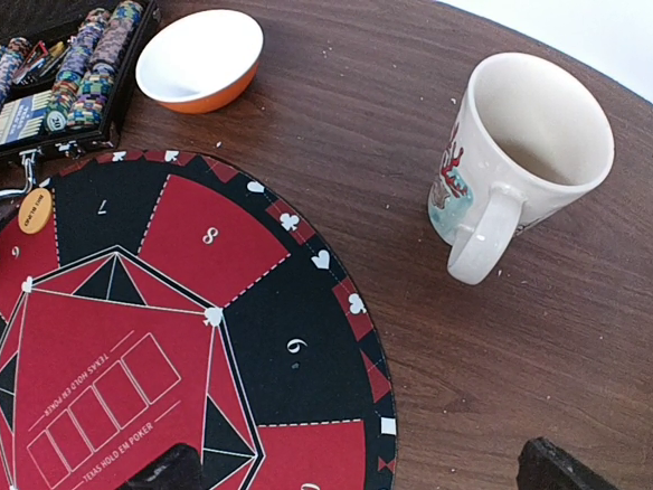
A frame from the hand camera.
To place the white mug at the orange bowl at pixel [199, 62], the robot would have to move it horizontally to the left in the image.
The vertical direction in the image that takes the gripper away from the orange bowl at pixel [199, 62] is down.
